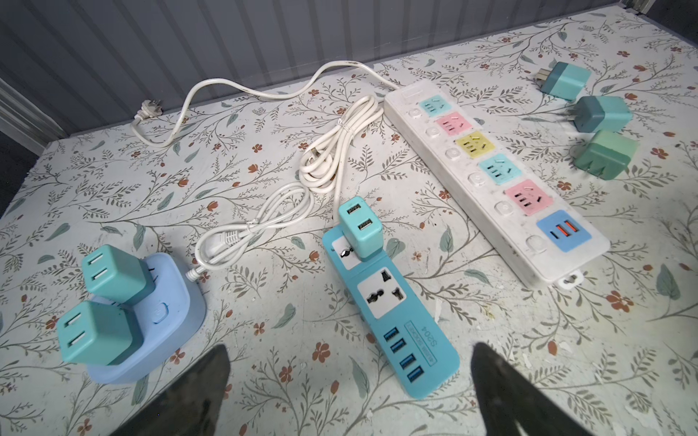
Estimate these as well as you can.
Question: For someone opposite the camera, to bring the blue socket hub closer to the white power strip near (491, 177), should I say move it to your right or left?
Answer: left

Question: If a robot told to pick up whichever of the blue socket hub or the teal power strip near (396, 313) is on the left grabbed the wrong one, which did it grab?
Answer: the teal power strip

